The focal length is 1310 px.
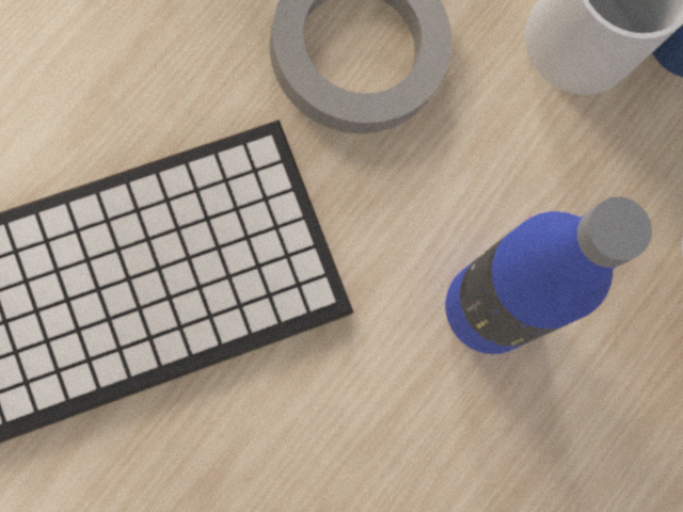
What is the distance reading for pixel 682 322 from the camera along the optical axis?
842mm

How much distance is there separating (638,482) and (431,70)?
288mm

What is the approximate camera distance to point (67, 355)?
30.11 inches

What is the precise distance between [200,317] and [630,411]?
0.909 ft

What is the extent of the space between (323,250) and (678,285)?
233 millimetres

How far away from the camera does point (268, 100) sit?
32.72 inches

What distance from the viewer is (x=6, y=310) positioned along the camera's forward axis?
0.765 meters

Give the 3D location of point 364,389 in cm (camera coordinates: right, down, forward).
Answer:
(1.4, 8.2, 80.4)

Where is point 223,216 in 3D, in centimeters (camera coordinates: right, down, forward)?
(-7.2, -2.4, 79.5)

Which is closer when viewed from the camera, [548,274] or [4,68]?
[548,274]

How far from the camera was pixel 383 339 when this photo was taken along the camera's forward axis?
81.2 centimetres

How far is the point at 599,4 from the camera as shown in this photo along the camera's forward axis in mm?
873

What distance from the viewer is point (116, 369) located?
76.7 centimetres

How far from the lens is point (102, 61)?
0.820 metres

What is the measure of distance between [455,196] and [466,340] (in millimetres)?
95

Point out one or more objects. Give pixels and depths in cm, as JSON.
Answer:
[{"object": "bottle", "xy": [544, 274], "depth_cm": 65.9}]
